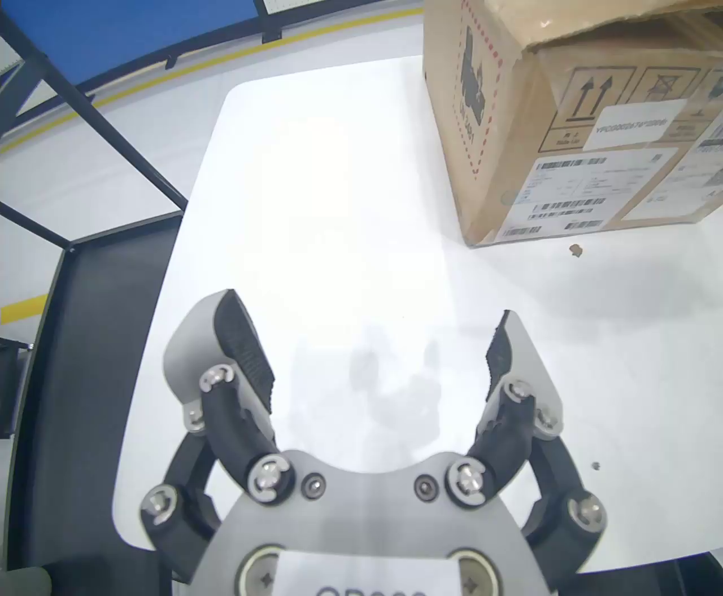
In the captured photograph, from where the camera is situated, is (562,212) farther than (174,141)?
No

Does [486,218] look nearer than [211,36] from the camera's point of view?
Yes

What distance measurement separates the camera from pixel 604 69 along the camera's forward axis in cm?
11.2

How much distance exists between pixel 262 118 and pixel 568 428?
1.623ft

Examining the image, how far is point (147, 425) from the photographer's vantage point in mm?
230

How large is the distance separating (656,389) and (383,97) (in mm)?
431

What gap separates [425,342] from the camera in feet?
0.747

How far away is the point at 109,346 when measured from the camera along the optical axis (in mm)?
514

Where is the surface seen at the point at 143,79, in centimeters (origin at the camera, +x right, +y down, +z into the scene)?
(-156.0, -151.7, 170.9)

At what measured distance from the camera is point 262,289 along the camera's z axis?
269 mm

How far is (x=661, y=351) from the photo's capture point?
0.196 meters

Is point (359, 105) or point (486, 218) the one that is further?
point (359, 105)

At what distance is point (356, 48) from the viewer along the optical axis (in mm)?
1529

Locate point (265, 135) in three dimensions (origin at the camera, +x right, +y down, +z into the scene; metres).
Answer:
(-0.140, -0.224, 0.359)

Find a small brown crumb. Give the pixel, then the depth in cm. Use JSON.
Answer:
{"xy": [575, 249], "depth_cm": 23.9}

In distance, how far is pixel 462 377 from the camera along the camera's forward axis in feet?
0.698

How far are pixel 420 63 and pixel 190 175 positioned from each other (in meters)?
1.343

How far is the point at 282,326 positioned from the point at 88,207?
1762 millimetres
